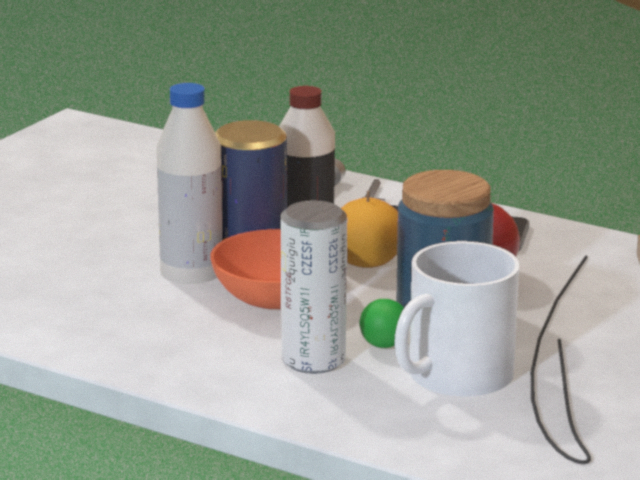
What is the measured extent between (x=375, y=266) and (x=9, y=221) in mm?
366

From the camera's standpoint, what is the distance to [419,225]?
1.67 meters

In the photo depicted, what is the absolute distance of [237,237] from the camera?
1.79 m

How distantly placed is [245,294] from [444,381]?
0.695 ft

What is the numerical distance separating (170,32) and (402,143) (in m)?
0.95

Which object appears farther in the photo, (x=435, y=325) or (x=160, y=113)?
(x=160, y=113)

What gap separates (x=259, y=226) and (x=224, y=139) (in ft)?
0.28

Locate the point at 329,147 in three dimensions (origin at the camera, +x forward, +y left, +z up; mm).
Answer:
(1865, -9, 86)

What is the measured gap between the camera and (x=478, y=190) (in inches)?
66.24

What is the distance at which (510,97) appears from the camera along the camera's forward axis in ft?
15.13

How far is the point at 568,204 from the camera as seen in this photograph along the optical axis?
4026 mm

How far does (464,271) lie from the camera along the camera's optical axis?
1645 mm

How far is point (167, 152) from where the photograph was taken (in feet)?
5.74

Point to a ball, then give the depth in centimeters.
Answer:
(380,322), 165.2 centimeters

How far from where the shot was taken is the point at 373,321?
1.65 metres

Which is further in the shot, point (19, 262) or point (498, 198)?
point (498, 198)

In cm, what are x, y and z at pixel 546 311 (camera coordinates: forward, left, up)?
(174.3, -19.7, -6.2)

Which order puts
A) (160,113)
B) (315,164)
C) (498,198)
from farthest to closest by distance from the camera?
(160,113) → (498,198) → (315,164)
